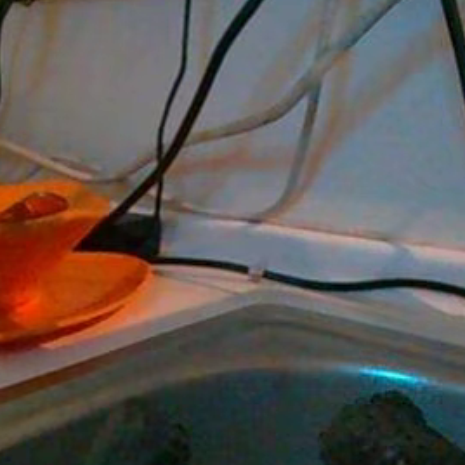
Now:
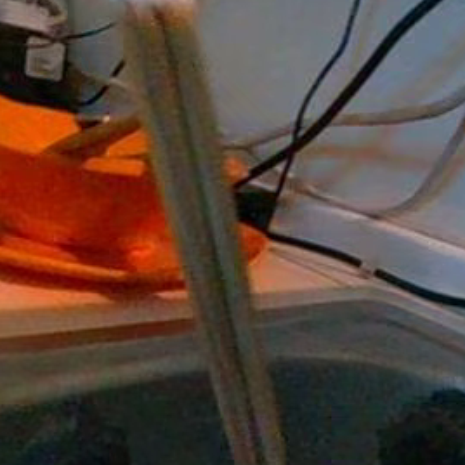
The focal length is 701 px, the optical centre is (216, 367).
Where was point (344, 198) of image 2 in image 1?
[222, 209]
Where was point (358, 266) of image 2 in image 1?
[246, 272]
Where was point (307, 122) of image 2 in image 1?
[166, 144]
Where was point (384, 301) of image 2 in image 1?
[275, 302]
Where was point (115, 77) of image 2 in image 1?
out of view
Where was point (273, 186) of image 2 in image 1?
[151, 210]
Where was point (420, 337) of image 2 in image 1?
[309, 330]
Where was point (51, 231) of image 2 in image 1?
out of view
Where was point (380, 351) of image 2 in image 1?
[270, 353]
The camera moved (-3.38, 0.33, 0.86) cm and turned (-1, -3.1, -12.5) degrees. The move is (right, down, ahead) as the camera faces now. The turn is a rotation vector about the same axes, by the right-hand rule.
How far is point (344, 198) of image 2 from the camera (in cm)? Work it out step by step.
In image 1: (222, 209)
Lens distortion: small
With the camera's turn undone = (222, 209) rotated by (1, 3.1, 12.5) degrees = (295, 205)
Disparity in x = 295 - 344 = -49 px
Pixels from centre = 295 - 216 = 79 px
Depth = (focal length * move right - pixels from centre * move ahead) / disparity = (701 * (-3.38) - 79 * 0.86) / (-49) = (-2369.38 - 67.94) / (-49) = -2437.32 / (-49) = 49.7 cm
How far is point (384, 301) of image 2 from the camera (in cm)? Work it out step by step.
In image 1: (275, 302)
Lens distortion: small
With the camera's turn undone = (275, 302) rotated by (1, 3.1, 12.5) degrees = (327, 308)
Disparity in x = 327 - 384 = -57 px
Pixels from centre = 327 - 216 = 111 px
Depth = (focal length * move right - pixels from centre * move ahead) / disparity = (701 * (-3.38) - 111 * 0.86) / (-57) = (-2369.38 - 95.46) / (-57) = -2464.84 / (-57) = 43.2 cm
